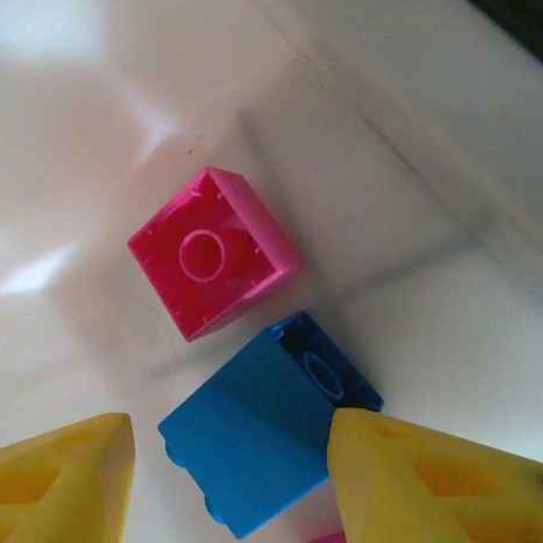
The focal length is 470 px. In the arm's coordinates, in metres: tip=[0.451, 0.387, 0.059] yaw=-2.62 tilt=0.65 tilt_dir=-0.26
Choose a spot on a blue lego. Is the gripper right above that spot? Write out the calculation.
Blue lego: at (248, 436)
Where the gripper would land: (253, 421)
Gap right in the image ≈ -0.001 m
Gap up in the image ≈ -0.003 m
Image right, in the arm's axes = (cos(yaw), sin(yaw)) = (cos(-2.62), sin(-2.62)) = (-0.867, -0.498)
Image up, in the arm's axes = (-sin(yaw), cos(yaw)) = (0.498, -0.867)
Move = gap right × image right + gap up × image up = -0.001 × (-0.867, -0.498) + (-0.003) × (0.498, -0.867) = (-0.001, 0.003) m
Goal = tip + move = (0.451, 0.387) + (-0.001, 0.003) = (0.450, 0.390) m
Distance to move = √((-0.001)² + 0.003²) = 0.003 m
Lined up (within 0.02 m)? 0.003 < 0.02, so yes
